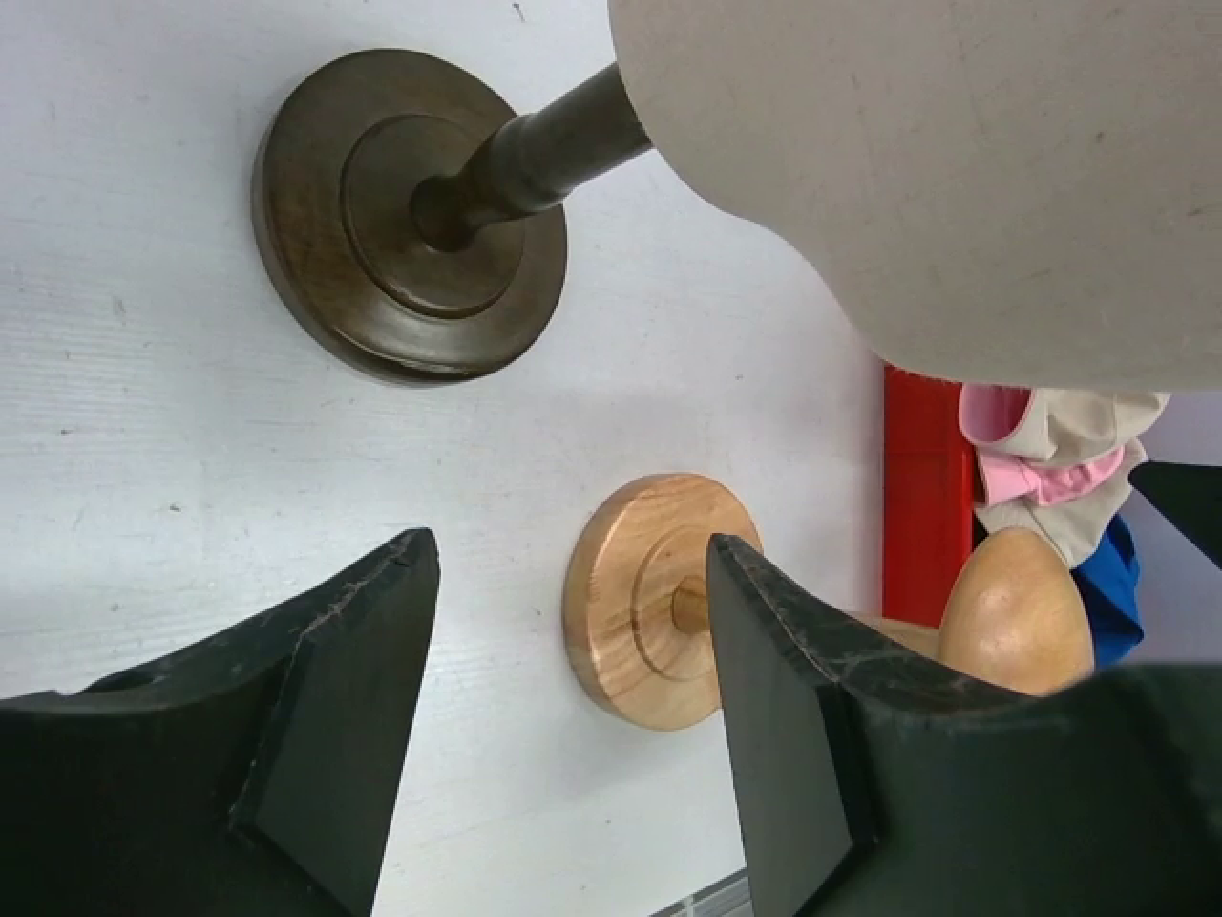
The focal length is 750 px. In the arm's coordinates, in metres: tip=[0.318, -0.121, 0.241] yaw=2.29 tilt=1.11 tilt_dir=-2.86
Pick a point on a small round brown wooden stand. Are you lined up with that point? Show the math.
Small round brown wooden stand: at (640, 602)
Spot straight below the gripper: (249, 531)
Offset right in the image ≈ 0.203 m
Offset up in the image ≈ -0.043 m
Image right, in the arm's axes = (cos(yaw), sin(yaw)) = (cos(2.29), sin(2.29)) = (-0.659, 0.752)
Image up, in the arm's axes = (-sin(yaw), cos(yaw)) = (-0.752, -0.659)
Move = offset right × image right + offset up × image up = 0.203 × (-0.659, 0.752) + (-0.043) × (-0.752, -0.659) = (-0.101, 0.181) m
Target = tip + move = (0.318, -0.121) + (-0.101, 0.181) = (0.217, 0.060) m
Length of the move = √((-0.101)² + 0.181²) = 0.207 m
Lined up (within 0.02 m)? 0.207 ≥ 0.02, so no
